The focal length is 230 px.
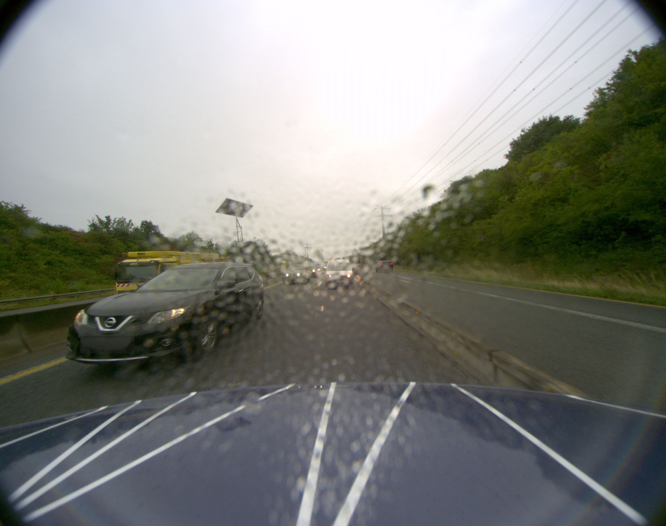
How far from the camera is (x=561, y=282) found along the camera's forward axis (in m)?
11.8

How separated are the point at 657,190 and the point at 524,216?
727 cm

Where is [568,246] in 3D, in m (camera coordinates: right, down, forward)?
(12.44, -1.02, 12.41)

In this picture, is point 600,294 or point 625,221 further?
point 625,221

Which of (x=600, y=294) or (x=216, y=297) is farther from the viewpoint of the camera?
(x=600, y=294)

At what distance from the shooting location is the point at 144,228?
4435 centimetres

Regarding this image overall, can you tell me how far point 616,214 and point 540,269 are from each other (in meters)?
4.12

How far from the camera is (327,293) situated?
12550 mm

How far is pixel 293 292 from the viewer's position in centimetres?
1406

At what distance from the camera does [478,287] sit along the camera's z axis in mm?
13114

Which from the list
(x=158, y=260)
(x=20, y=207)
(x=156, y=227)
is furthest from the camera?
(x=156, y=227)

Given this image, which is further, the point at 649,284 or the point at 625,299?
the point at 649,284

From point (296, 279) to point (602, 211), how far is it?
17308 mm

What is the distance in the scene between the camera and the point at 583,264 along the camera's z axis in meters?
11.5

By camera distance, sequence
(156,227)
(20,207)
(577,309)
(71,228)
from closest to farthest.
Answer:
(577,309) → (20,207) → (71,228) → (156,227)

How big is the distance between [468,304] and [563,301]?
3.41m

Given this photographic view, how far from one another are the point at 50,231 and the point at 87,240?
3347 millimetres

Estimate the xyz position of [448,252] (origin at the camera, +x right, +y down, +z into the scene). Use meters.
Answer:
(12.91, -1.48, 26.42)

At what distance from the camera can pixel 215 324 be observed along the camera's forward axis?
14.2ft

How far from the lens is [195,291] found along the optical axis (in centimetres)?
567

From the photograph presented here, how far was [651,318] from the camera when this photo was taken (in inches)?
227

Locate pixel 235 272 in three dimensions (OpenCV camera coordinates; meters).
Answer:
(-2.52, 0.18, 5.98)

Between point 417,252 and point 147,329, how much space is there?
116 ft
